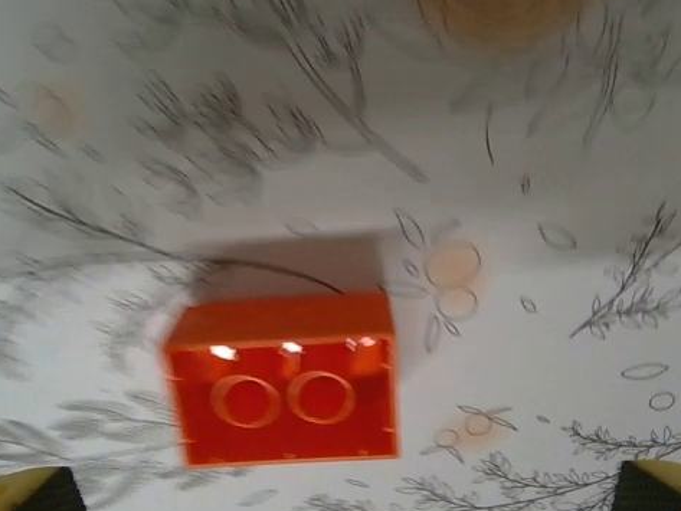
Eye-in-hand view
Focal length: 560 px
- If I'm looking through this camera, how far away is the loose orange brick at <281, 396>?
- 12.9 cm.
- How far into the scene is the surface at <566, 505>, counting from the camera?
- 15.6 cm.
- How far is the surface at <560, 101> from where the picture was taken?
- 11.7 cm.
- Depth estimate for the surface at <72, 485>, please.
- 8.9 cm.
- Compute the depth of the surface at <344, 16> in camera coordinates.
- 11.1 cm.
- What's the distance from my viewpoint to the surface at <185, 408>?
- 11.9 cm.
